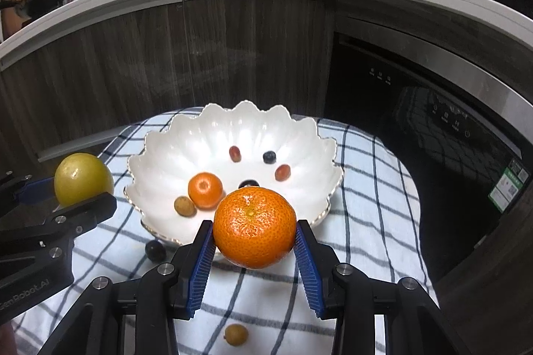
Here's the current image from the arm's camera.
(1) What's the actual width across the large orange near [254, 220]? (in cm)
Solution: 4.0
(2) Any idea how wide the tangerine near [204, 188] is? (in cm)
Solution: 4.5
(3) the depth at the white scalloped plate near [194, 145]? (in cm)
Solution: 37.9
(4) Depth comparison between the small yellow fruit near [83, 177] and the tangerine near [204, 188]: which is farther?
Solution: tangerine
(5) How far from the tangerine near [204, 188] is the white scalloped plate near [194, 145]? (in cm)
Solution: 12.2
